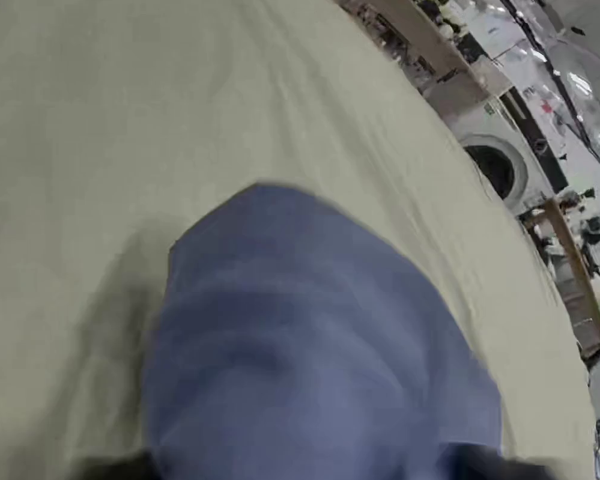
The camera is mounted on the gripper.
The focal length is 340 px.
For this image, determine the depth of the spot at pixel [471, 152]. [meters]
Around 1.35 meters.
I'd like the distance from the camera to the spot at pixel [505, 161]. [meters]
Around 1.33 meters.
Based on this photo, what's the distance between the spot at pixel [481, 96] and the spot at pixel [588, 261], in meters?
Around 1.75 meters.
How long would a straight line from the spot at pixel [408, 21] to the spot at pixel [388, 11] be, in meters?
Around 0.09 meters.
